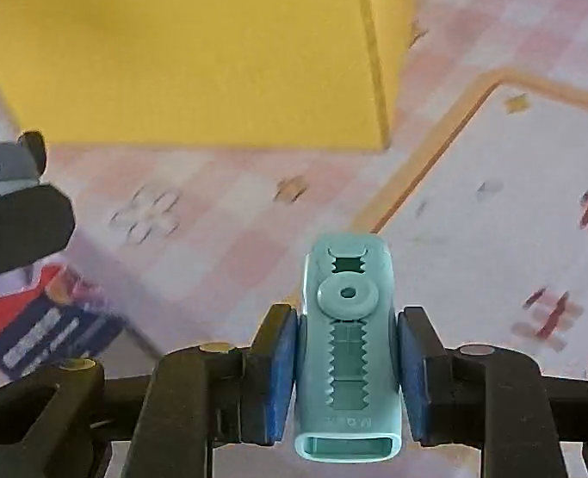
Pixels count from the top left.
pixel (x=16, y=317) z distance from camera: 101 cm
pixel (x=464, y=328) depth from viewpoint: 25 cm
camera range to pixel (x=148, y=44): 30 cm
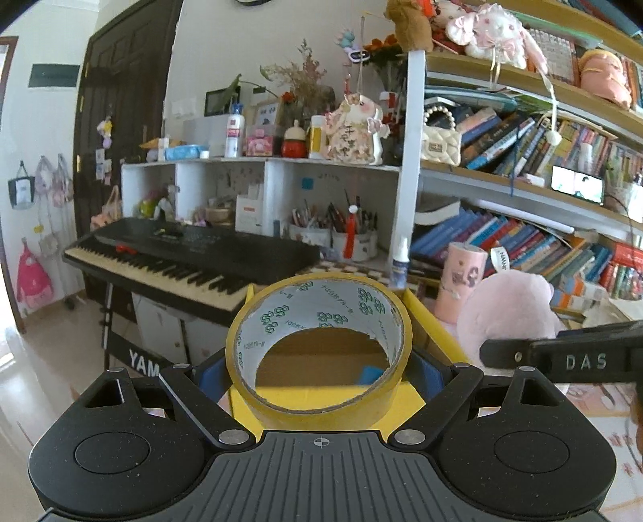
pixel (x=432, y=321) z distance from camera: 36 cm
pixel (x=245, y=336) depth from viewpoint: 14 cm
camera range to pixel (x=113, y=216): 140 cm
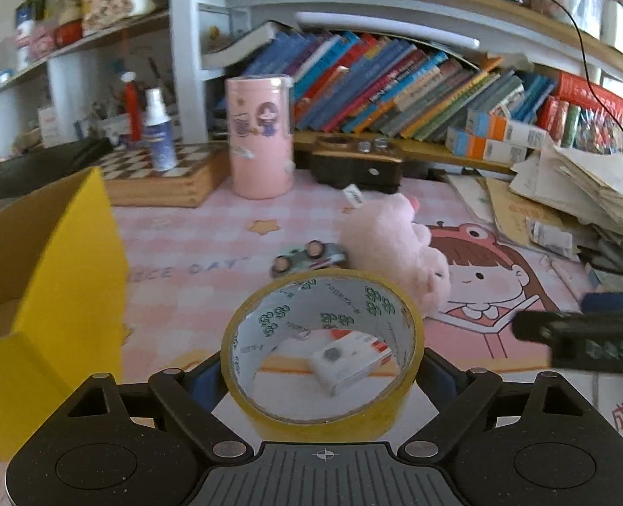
pixel (x=234, y=335) z distance from camera: 13 cm
pixel (x=220, y=40) depth from viewpoint: 57 cm
camera range to pixel (x=124, y=425): 6 cm
